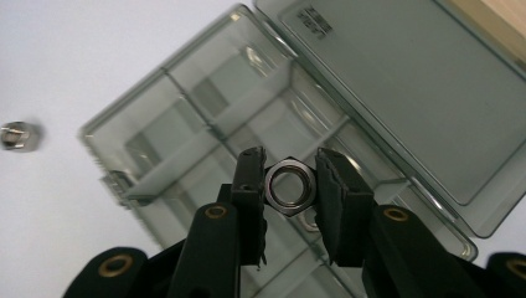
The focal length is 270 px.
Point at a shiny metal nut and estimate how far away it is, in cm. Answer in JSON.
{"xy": [19, 137], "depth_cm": 20.0}
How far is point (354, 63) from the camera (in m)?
0.196
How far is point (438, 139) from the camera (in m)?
0.183
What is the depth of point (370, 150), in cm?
18.6
